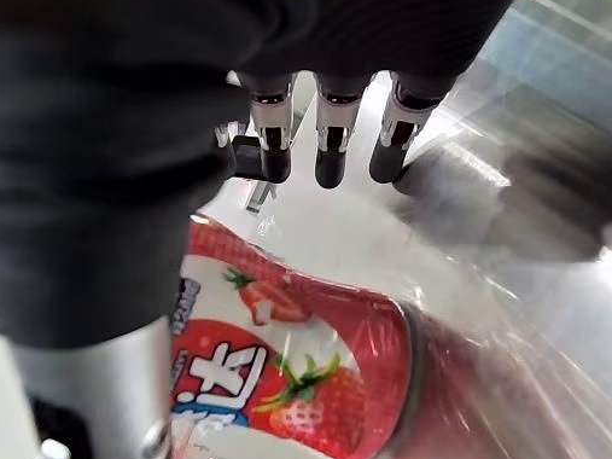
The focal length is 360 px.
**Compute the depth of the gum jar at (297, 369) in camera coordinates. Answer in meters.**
0.102 meters

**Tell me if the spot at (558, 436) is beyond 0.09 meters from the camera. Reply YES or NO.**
YES

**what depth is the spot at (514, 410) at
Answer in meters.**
0.158 meters

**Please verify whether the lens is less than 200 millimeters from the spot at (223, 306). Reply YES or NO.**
YES

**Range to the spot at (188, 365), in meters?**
0.096 meters

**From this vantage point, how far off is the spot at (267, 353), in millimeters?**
100 millimeters

